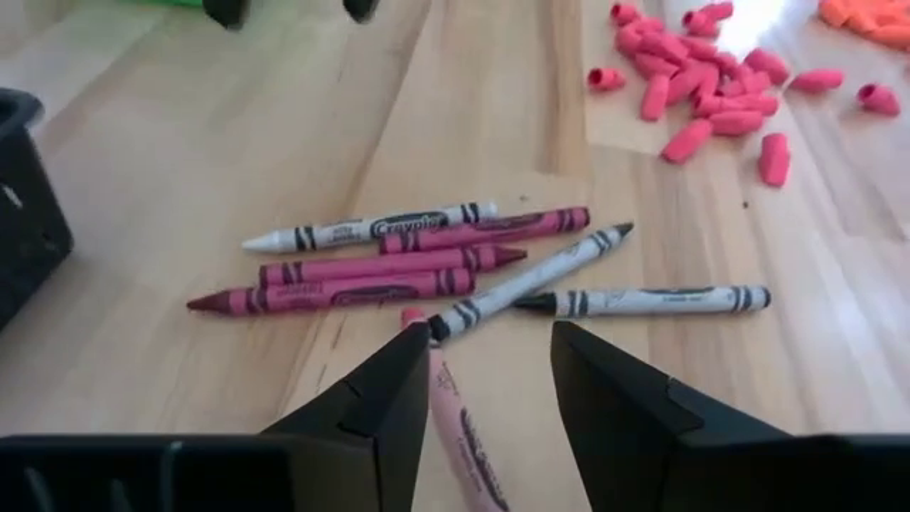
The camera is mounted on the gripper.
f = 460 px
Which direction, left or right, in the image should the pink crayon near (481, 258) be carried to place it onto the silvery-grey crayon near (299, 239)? left
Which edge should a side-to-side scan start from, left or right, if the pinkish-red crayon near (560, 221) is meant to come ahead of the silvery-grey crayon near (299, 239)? right
